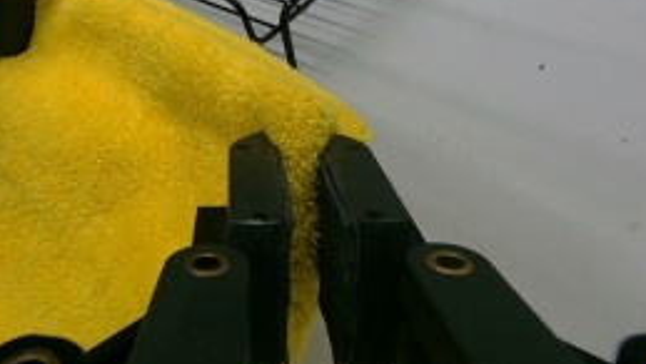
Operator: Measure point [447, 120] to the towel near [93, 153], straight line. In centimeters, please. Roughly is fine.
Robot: Approximately 15 cm.
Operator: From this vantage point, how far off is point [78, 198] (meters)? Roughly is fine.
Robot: Maybe 0.15 m.
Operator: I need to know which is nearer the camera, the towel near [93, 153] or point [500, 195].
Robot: Looks like the towel near [93, 153].
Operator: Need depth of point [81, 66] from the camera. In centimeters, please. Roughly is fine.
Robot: About 15 cm from the camera.
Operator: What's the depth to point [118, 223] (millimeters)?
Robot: The camera is 139 mm from point [118, 223].
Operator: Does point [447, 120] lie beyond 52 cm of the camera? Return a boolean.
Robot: false
